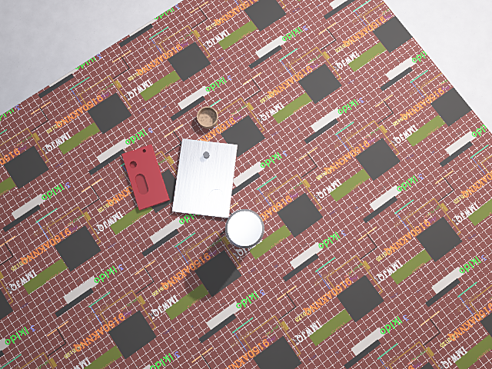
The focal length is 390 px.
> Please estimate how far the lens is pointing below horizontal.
~82°.
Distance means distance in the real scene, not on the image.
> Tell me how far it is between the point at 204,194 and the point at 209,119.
~0.157m.
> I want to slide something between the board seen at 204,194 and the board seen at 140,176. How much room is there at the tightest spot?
~0.009m.
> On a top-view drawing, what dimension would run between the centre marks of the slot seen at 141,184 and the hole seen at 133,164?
~0.044m.
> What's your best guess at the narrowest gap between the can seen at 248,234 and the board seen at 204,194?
~0.007m.
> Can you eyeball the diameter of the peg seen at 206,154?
~0.012m.
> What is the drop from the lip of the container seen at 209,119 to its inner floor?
~0.014m.
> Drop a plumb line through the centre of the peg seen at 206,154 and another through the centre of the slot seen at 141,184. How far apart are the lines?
~0.141m.
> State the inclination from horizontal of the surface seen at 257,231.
~1°.
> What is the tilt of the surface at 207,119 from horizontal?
~0°.
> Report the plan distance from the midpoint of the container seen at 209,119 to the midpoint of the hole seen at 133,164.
~0.177m.
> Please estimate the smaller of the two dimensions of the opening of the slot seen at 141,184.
~0.020m.
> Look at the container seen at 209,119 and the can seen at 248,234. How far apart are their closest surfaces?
~0.186m.
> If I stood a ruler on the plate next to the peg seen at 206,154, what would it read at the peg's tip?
~0.011m.
